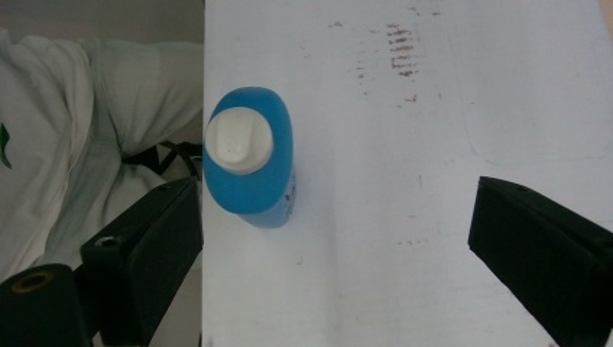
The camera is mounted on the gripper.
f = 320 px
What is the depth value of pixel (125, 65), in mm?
Approx. 494 mm
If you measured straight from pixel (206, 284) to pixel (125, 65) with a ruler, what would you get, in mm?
Approx. 380 mm
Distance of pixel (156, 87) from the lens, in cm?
Approx. 50.0 cm
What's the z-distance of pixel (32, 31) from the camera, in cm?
Approx. 106.5 cm
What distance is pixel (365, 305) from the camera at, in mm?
Approx. 318 mm
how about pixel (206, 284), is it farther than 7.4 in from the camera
Yes
